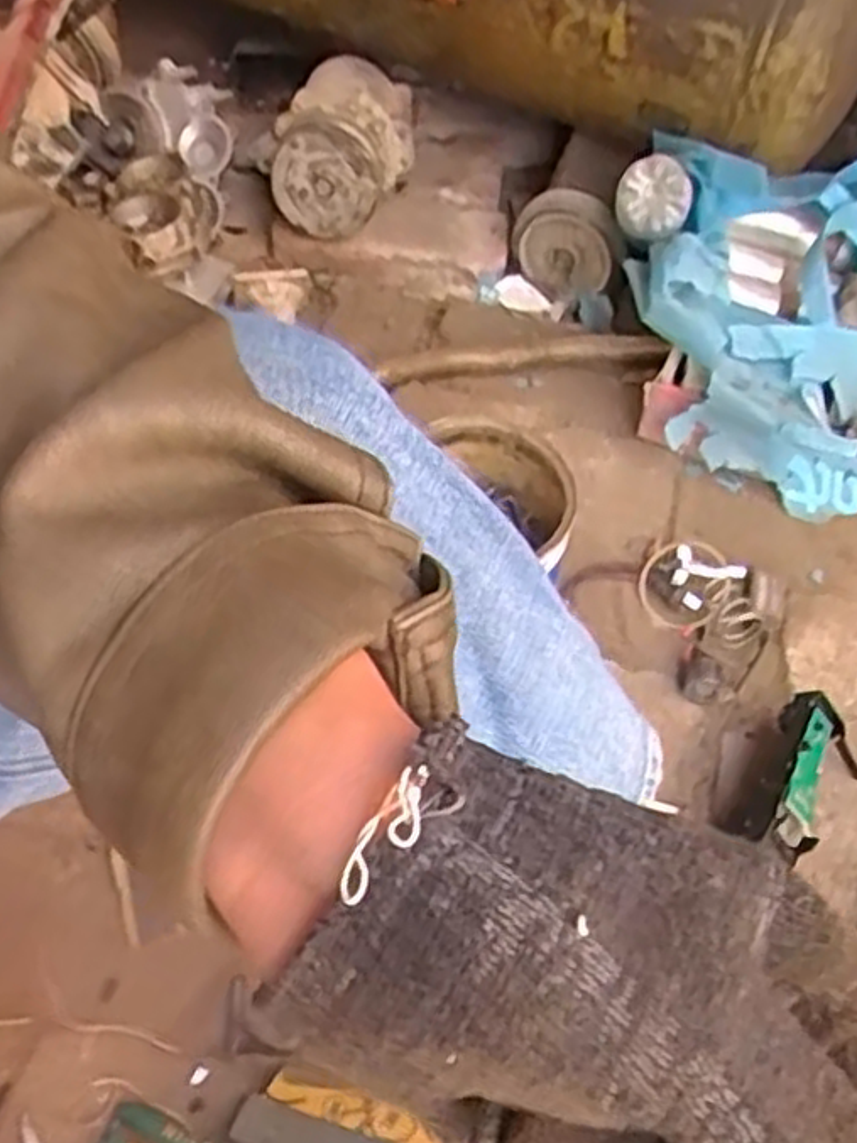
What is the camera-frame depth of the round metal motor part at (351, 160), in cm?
100.5
